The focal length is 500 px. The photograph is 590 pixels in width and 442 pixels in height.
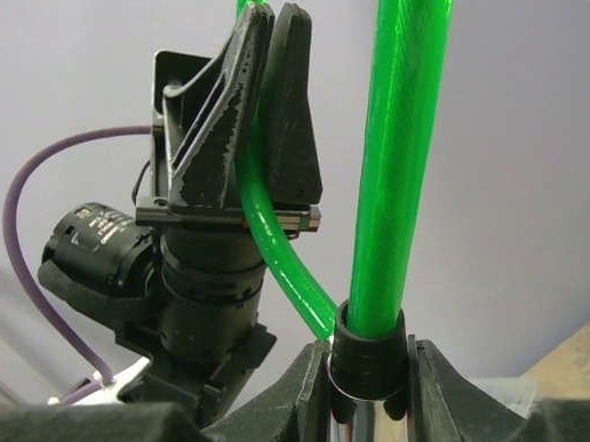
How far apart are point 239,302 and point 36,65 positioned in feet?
2.068

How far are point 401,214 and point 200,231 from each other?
149 mm

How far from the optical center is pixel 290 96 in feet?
0.621

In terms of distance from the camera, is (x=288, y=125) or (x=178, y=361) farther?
(x=178, y=361)

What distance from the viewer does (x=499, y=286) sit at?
0.755 m

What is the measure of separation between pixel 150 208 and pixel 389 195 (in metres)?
0.151

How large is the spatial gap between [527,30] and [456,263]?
0.358m

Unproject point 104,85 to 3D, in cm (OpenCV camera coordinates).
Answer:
(-26.1, -19.0, 75.1)

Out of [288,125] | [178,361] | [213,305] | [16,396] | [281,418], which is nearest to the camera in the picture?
[281,418]

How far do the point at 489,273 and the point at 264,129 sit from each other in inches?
25.64

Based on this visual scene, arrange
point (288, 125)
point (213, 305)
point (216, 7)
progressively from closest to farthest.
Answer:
1. point (288, 125)
2. point (213, 305)
3. point (216, 7)

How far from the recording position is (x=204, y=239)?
239 mm

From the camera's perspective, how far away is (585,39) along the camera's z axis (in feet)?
2.158

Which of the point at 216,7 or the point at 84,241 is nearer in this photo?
the point at 84,241

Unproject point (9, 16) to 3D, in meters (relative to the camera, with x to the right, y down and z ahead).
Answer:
(-0.376, -0.274, 0.739)

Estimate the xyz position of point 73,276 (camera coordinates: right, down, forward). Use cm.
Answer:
(-12.2, 3.2, 30.2)

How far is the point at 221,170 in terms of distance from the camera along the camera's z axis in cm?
20.2

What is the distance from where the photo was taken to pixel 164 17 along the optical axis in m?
0.718

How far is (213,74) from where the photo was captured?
8.53 inches

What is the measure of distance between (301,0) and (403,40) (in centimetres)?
66.5

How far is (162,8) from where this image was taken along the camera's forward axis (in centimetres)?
71.5

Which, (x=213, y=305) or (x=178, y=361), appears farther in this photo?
(x=178, y=361)

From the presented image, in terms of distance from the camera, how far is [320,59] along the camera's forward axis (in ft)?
2.306
